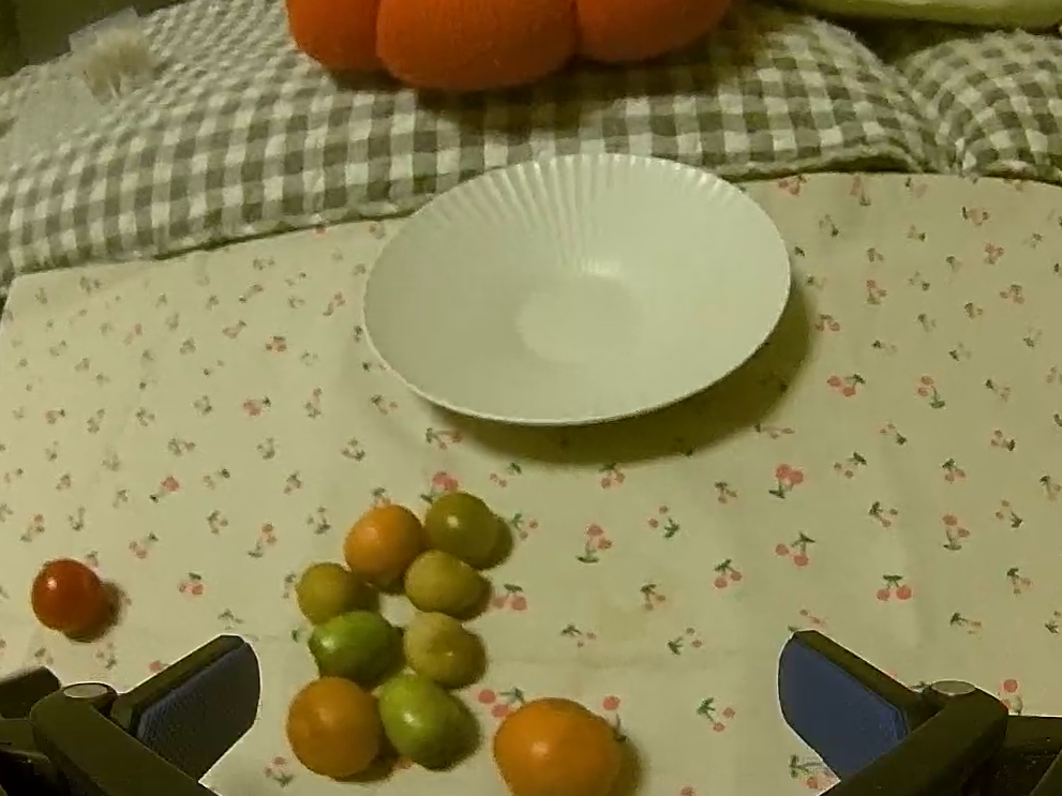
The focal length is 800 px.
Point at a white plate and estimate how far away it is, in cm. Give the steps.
Position in the image: (582, 286)
Edge pixels: (364, 322), (788, 257)
Apparent size = √((788 − 364)² + (322 − 257)²) = 429 px
Actual size ≈ 21.3 cm
Distance = focal length × actual size ÷ apparent size = 800 × 21.3 ÷ 429 = 39.7 cm
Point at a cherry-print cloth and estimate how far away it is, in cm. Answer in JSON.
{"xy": [969, 465], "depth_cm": 32.1}
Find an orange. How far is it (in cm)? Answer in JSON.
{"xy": [558, 755], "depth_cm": 24.2}
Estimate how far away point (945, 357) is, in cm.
36.7
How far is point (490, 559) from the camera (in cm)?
33.6
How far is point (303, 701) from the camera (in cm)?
27.3
